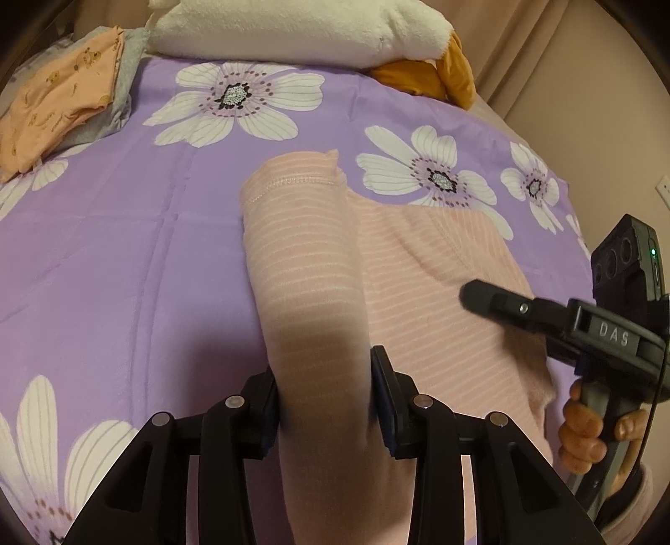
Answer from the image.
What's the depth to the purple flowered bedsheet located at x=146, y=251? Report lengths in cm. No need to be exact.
Roughly 14 cm.

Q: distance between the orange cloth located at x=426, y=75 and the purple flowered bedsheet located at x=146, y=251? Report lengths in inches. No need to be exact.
Roughly 18 in.

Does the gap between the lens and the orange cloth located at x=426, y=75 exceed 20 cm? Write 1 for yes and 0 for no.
1

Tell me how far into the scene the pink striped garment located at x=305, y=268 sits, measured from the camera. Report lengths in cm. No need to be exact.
Roughly 9 cm.

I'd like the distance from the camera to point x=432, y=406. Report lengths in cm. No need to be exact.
Roughly 7 cm.

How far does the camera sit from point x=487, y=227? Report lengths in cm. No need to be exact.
Roughly 17 cm.

